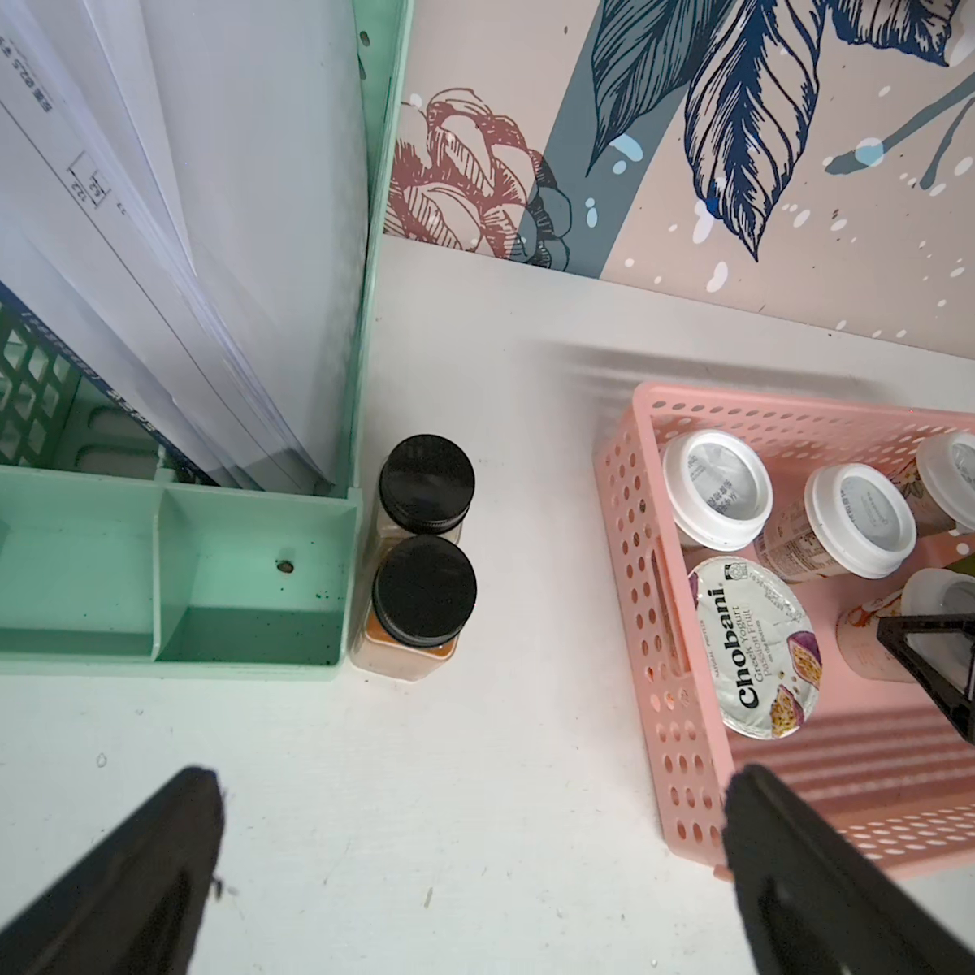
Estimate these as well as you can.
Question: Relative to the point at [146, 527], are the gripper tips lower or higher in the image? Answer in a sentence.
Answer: The gripper tips are lower in the image.

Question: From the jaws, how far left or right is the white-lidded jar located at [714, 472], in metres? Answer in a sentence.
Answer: Centering the tool tip on the white-lidded jar located at [714, 472] calls for a sideways translation of 0.147 metres to the right.

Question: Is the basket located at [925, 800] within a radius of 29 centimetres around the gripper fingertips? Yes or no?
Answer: No

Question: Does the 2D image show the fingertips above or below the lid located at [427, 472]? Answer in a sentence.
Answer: In the 2D image, the fingertips are below the lid located at [427, 472].

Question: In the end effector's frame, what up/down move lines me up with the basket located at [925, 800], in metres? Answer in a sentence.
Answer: The TCP, moving up or down in gripper coordinates to center on the basket located at [925, 800], needs to go 0.260 metres down.

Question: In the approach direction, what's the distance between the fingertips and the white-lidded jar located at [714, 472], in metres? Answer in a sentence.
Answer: Measured along the approach axis, the fingertips are short of the white-lidded jar located at [714, 472] by 0.238 metres.

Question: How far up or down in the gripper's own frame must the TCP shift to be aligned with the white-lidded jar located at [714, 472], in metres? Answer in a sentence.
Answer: For the arm to point straight at the white-lidded jar located at [714, 472], its up/down shift in gripper coordinates is 0.062 metres down.

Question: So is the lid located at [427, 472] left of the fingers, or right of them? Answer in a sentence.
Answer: To grasp the lid located at [427, 472], the jaws have to slide left.

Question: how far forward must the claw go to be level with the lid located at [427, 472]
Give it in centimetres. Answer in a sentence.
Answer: The lid located at [427, 472] lies ahead of the gripper tips, along the gripper axis, by 15.9 centimetres.

